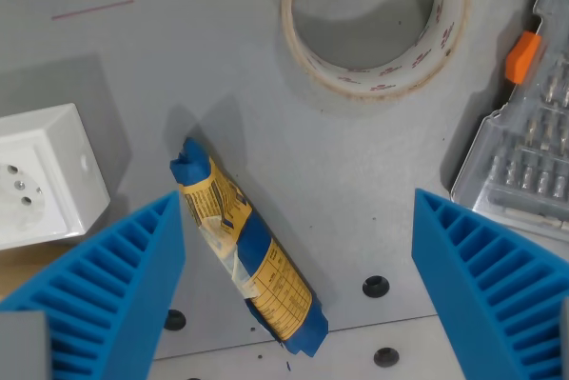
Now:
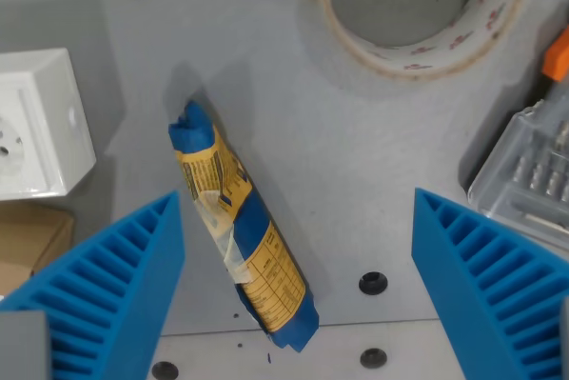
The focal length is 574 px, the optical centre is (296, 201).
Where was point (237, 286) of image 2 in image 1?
[247, 301]
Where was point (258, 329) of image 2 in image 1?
[272, 339]
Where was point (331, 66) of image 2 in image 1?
[310, 92]
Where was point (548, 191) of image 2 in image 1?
[524, 185]
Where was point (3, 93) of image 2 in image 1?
[21, 151]
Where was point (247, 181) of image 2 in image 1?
[247, 204]
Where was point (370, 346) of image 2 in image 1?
[382, 346]
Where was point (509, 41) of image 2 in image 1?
[470, 52]
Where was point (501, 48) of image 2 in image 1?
[464, 59]
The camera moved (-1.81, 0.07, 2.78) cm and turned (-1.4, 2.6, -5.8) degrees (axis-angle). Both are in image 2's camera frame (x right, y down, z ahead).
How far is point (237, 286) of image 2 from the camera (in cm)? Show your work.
Same point in image 1: (247, 301)
Lens distortion: small
Without the rotation = (247, 301) rotated by (1.4, -2.6, 5.8) degrees = (212, 280)
Disparity in x = 212 - 237 = -25 px
Pixels from centre = 212 - 296 = -84 px
Depth = (focal length * move right - pixels from centre * move ahead) / disparity = (574 * (-1.81) - (-84) * 2.78) / (-25) = (-1038.94 - (-233.52)) / (-25) = -805.42 / (-25) = 32.2 cm
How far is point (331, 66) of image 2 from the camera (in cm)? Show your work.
Same point in image 1: (310, 92)
Lens distortion: small
Without the rotation = (310, 92) rotated by (1.4, -2.6, 5.8) degrees = (296, 78)
Disparity in x = 296 - 331 = -35 px
Pixels from centre = 296 - 296 = 0 px
Depth = (focal length * move right - pixels from centre * move ahead) / disparity = (574 * (-1.81) - 0 * 2.78) / (-35) = (-1038.94 - 0) / (-35) = -1038.94 / (-35) = 29.7 cm
